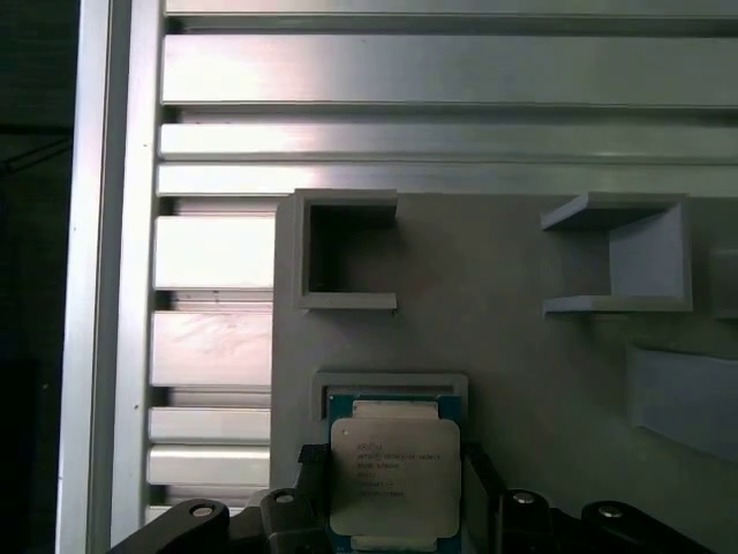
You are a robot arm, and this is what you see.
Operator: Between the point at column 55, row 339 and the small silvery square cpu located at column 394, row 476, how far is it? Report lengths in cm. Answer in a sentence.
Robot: The estimated distance from the point at column 55, row 339 to the small silvery square cpu located at column 394, row 476 is 114.5 centimetres.
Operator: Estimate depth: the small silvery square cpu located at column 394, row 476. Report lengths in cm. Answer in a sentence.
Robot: The range from the camera to the small silvery square cpu located at column 394, row 476 is 14.8 centimetres.
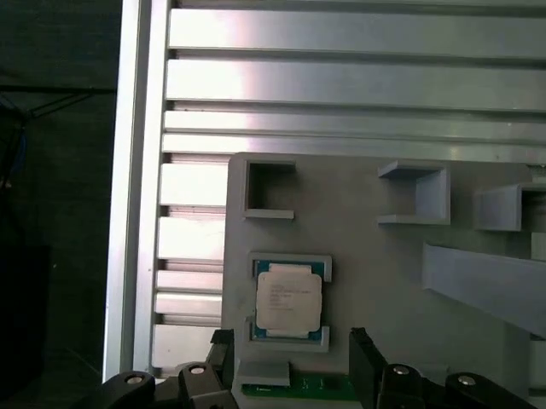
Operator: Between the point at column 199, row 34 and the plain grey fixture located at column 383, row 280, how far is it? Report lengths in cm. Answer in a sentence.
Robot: The estimated distance from the point at column 199, row 34 to the plain grey fixture located at column 383, row 280 is 22.8 centimetres.
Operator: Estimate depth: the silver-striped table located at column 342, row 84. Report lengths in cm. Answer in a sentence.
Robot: The range from the camera to the silver-striped table located at column 342, row 84 is 25.2 centimetres.
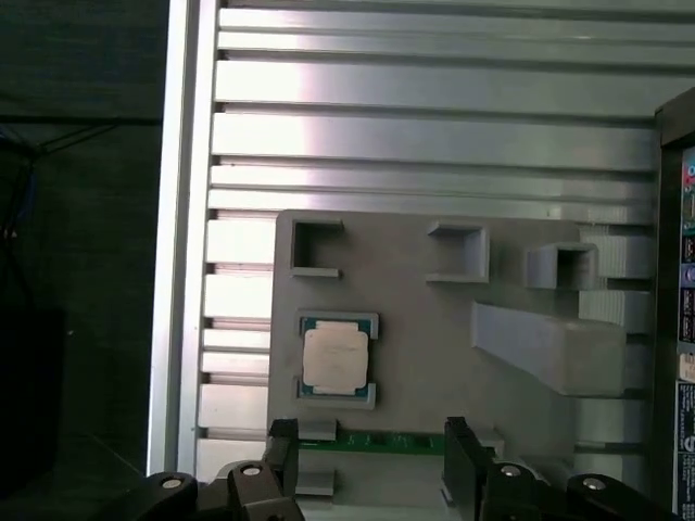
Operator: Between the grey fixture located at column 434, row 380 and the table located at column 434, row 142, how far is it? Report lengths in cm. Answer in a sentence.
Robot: The estimated distance from the grey fixture located at column 434, row 380 to the table located at column 434, row 142 is 17.2 centimetres.
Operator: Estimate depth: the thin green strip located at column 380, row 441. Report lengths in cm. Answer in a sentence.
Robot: The range from the camera to the thin green strip located at column 380, row 441 is 28.9 centimetres.
